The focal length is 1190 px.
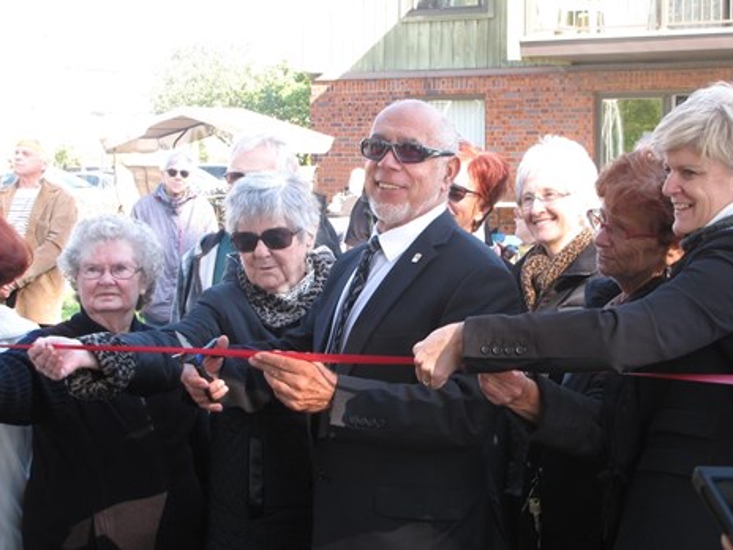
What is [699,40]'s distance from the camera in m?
18.9

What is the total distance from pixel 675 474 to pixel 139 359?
5.81 ft

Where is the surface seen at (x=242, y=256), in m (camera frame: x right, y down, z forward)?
(-0.47, -0.07, 4.55)

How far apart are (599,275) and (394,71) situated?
17.5 m

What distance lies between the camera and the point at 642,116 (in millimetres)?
20203

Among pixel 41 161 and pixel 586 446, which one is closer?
pixel 586 446

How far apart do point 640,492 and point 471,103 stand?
18.4 meters

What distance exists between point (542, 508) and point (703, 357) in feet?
4.11

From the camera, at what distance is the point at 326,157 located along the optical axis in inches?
882

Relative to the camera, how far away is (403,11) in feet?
70.4

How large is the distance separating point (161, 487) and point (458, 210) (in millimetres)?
2286

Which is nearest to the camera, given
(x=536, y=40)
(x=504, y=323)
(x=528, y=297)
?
(x=504, y=323)

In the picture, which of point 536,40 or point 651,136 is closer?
point 651,136

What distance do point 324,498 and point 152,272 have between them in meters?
1.41

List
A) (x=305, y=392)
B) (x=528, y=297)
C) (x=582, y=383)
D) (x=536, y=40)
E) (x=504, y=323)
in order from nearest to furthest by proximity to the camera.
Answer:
1. (x=504, y=323)
2. (x=305, y=392)
3. (x=582, y=383)
4. (x=528, y=297)
5. (x=536, y=40)

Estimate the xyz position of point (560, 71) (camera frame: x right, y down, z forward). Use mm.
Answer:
(3339, -3503, 20524)

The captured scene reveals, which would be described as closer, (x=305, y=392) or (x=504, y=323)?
(x=504, y=323)

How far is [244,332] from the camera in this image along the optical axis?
4.34 meters

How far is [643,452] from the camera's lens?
326cm

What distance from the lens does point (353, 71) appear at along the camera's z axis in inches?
859

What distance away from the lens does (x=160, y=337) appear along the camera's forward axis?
13.4 feet

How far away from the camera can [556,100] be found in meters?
20.5

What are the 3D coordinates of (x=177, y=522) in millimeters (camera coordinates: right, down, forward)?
(-678, 888, 4297)
